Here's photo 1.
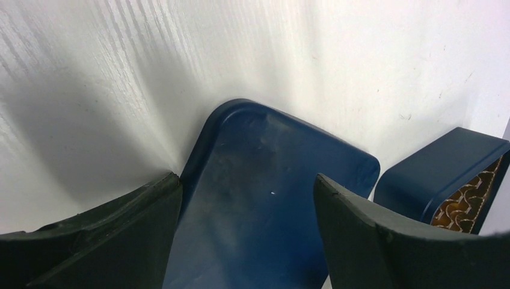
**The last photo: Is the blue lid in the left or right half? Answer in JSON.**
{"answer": "right"}

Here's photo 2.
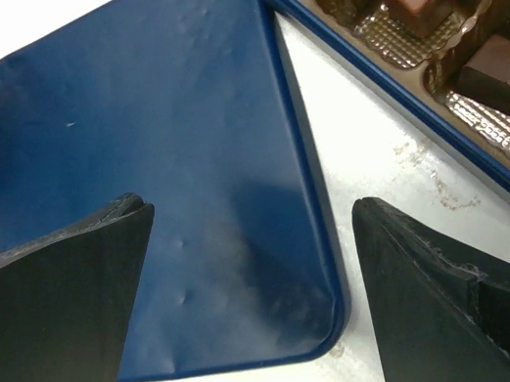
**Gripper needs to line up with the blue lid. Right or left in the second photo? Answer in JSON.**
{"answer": "left"}

